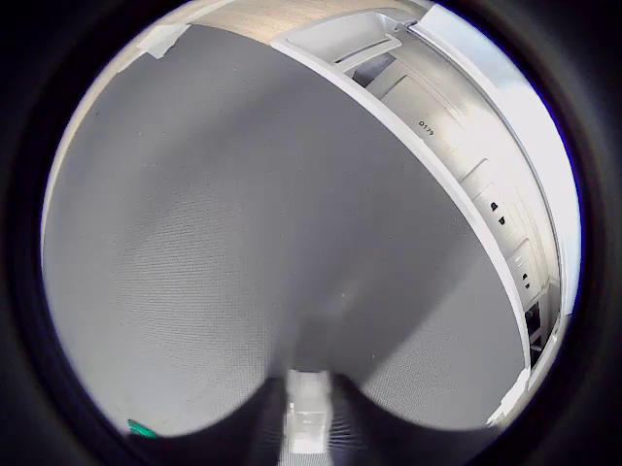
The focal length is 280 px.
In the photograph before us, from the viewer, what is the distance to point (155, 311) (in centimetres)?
7.3

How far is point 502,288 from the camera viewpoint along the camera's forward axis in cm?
8.2

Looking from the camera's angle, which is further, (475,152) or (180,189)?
(475,152)

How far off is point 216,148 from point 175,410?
10.5 cm

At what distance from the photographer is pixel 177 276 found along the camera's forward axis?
7.4 cm

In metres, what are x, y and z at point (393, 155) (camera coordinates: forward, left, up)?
(0.078, -0.024, 0.026)

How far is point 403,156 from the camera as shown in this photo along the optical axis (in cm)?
7.9

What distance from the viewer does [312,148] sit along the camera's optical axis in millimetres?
77

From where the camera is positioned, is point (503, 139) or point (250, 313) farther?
point (503, 139)

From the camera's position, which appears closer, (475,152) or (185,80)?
(185,80)

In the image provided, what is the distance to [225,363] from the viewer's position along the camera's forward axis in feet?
0.244

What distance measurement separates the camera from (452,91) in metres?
0.145

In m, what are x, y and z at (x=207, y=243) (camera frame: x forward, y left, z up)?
(0.074, 0.031, -0.001)

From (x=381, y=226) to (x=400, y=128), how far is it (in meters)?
0.033

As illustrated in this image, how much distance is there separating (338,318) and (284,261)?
0.074 ft

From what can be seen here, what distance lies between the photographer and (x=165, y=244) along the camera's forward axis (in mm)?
73

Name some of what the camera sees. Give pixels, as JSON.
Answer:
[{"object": "terminal", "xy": [308, 414]}]
